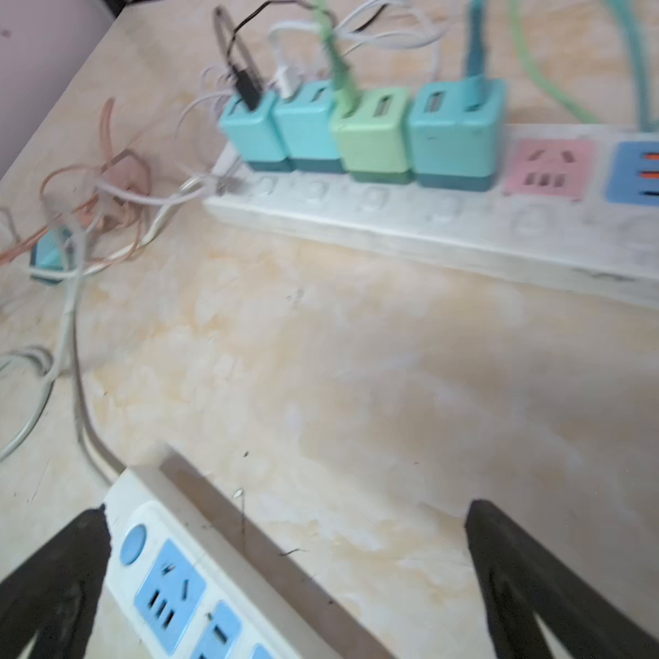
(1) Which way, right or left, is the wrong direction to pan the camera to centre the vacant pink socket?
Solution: left
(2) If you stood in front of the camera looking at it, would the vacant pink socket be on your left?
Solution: yes
